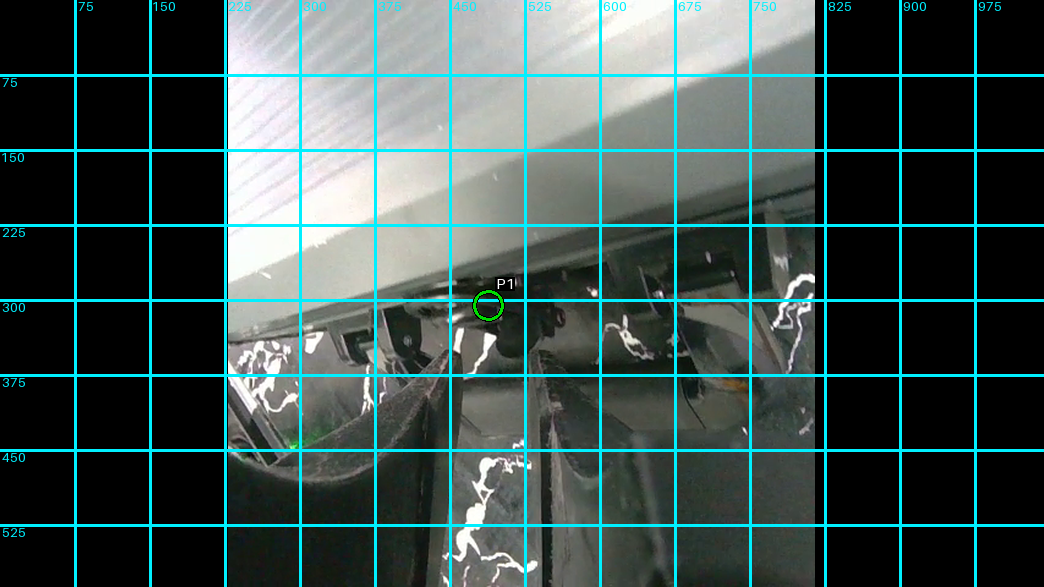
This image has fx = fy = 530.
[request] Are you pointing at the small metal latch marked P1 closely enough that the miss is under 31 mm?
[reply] Yes.
